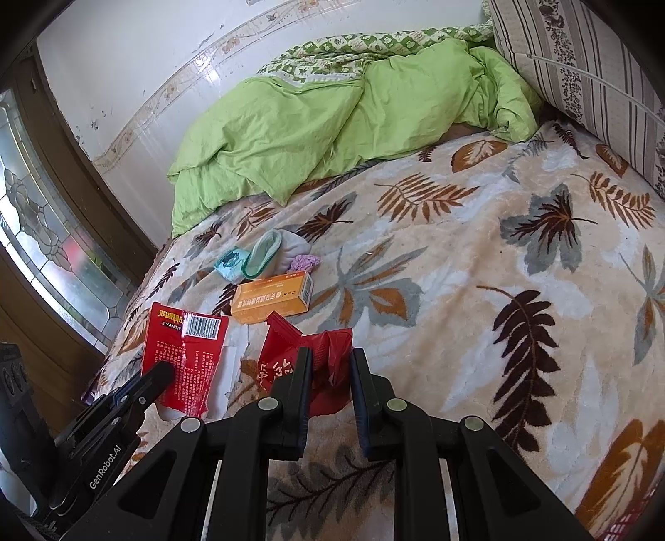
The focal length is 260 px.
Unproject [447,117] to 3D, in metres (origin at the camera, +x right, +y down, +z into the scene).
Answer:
(0.259, -0.368, 0.417)

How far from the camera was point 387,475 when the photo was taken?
0.135m

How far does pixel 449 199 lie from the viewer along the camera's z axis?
0.312 meters

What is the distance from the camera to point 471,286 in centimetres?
21.2

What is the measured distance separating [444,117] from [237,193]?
0.514 metres

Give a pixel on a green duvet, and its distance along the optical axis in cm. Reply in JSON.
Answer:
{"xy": [333, 117], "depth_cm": 46.3}

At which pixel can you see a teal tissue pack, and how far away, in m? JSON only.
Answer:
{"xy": [227, 264], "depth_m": 0.386}

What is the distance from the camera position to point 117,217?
0.848 meters

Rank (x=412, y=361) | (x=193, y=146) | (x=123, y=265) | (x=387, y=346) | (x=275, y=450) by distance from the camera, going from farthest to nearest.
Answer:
(x=123, y=265)
(x=193, y=146)
(x=387, y=346)
(x=412, y=361)
(x=275, y=450)

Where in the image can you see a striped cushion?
(582, 63)

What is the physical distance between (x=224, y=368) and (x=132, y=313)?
0.569m

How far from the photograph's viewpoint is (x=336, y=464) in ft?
0.505

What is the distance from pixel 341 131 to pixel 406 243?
1.194 ft

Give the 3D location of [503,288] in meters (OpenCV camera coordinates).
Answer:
(0.161, 0.001, 0.194)

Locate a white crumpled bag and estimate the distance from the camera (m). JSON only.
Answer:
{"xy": [270, 250], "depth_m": 0.291}

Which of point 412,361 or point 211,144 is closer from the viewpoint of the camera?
point 412,361

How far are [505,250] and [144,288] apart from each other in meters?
0.845

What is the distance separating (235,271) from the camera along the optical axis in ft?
1.208

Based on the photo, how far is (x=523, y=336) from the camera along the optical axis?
0.155 metres

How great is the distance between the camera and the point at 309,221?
420 millimetres

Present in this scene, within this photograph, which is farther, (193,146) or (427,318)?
(193,146)

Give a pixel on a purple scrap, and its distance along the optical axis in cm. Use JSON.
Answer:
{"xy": [304, 263], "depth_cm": 31.5}

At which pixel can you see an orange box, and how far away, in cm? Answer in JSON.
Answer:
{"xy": [270, 298], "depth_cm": 29.0}
